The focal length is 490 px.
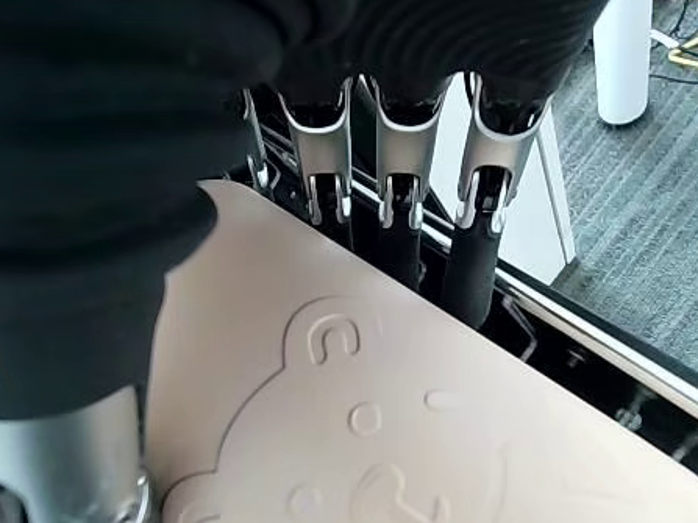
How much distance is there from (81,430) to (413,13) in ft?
0.220

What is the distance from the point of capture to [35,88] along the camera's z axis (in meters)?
0.042

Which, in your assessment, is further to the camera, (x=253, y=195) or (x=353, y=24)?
(x=253, y=195)

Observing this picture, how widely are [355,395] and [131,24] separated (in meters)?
0.069

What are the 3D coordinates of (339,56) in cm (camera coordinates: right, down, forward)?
(-0.1, -2.9, 7.2)

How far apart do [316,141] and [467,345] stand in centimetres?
6.0

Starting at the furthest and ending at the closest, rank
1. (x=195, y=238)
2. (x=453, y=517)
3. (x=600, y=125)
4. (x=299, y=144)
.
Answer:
(x=600, y=125) > (x=299, y=144) > (x=453, y=517) > (x=195, y=238)

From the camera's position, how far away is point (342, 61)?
0.073 metres

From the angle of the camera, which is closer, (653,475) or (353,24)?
(353,24)

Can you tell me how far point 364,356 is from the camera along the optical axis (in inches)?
3.67

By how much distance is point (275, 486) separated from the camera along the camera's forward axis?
0.283ft

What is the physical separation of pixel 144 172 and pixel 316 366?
0.053 meters

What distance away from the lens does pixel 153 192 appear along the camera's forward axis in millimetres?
54

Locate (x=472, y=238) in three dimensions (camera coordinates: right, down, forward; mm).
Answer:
(31, -6, 122)

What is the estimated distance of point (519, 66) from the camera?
0.251 ft

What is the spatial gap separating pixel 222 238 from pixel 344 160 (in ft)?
0.137

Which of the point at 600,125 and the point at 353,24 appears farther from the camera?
the point at 600,125

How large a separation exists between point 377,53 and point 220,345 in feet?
0.191

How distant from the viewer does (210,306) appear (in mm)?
97

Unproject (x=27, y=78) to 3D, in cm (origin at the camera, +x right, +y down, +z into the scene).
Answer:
(-2.6, -1.5, 4.1)

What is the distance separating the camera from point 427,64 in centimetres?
7.5

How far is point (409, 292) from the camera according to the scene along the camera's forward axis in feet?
0.324

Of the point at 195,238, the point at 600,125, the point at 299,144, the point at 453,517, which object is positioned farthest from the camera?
the point at 600,125
